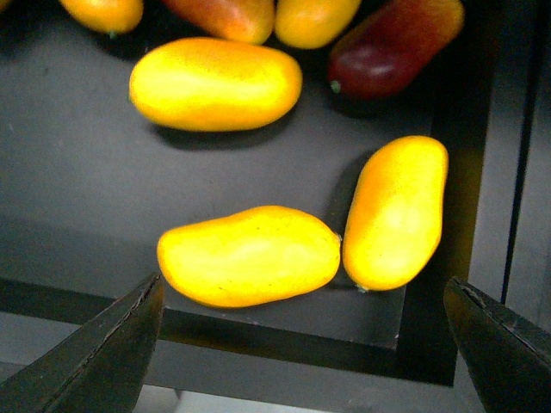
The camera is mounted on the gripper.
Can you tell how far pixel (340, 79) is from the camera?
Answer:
24.4 cm
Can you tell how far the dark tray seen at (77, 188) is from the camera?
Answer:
24.4 cm
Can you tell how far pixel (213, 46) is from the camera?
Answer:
22.1 cm
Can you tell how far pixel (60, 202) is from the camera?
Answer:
24.1 cm
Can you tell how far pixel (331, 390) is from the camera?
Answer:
19.2 cm
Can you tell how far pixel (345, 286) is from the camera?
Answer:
26.0 cm
